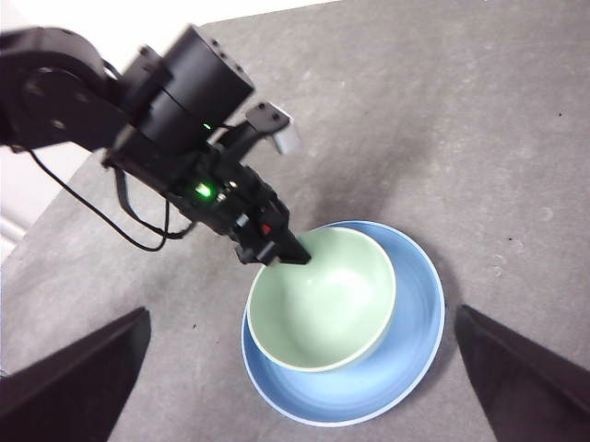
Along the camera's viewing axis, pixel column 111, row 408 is 10.2 centimetres out.
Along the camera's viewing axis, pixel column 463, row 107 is 50.4 centimetres out.
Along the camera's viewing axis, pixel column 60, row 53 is 24.0 centimetres out.
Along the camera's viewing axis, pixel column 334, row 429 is 35.9 centimetres out.
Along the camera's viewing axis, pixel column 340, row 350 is 37.8 centimetres out.
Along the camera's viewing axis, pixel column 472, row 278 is 38.2 centimetres out.
